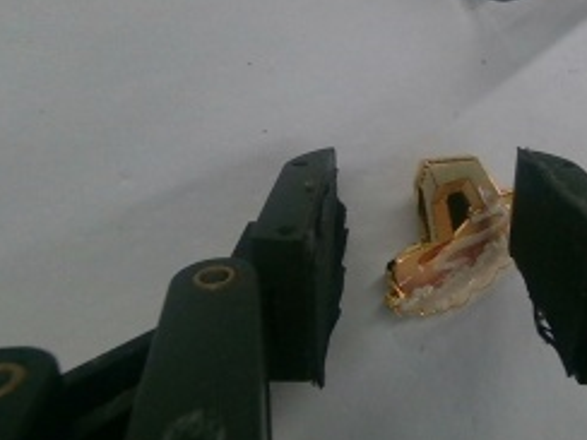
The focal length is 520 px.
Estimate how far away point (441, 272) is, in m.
0.108
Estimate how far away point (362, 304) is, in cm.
11.0
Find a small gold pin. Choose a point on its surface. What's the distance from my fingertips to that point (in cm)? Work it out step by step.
Where the fingertips would meet: at (419, 194), depth ≈ 11.2 cm
Small gold pin: at (446, 268), depth ≈ 10.8 cm
Forward = object depth − fingertip depth = 10.8 − 11.2 = -0.4 cm
Right of the fingertips ≈ 0.5 cm
Down from the fingertips ≈ 1.5 cm
Distance = √(forward² + right² + down²) = √((-0.4)² + 0.5² + 1.5²) = 1.6 cm
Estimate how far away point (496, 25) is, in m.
0.134
